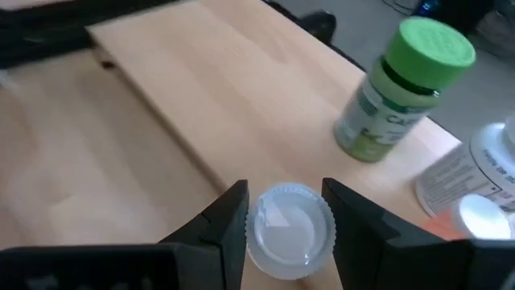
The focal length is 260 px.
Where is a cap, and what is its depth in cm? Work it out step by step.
Location: (290, 210)
Edge pixels: (263, 270), (316, 194)
Apparent size = sqrt((316 - 263)^2 + (270 - 194)^2) = 93 px
Real size ≈ 3.1 cm
Distance from the camera = focal length * real size / apparent size = 260 * 3.1 / 93 = 8.7 cm
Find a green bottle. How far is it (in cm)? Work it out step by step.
Location: (402, 89)
Edge pixels: (372, 66), (426, 113)
Apparent size = sqrt((426 - 372)^2 + (113 - 66)^2) = 72 px
Real size ≈ 4.3 cm
Distance from the camera = focal length * real size / apparent size = 260 * 4.3 / 72 = 15.5 cm
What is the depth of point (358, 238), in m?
0.07
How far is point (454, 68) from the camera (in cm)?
13.0
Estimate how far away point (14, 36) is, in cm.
26.2
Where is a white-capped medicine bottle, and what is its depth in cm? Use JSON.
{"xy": [290, 229], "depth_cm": 8.5}
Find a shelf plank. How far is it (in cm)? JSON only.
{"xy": [241, 72], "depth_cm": 24.2}
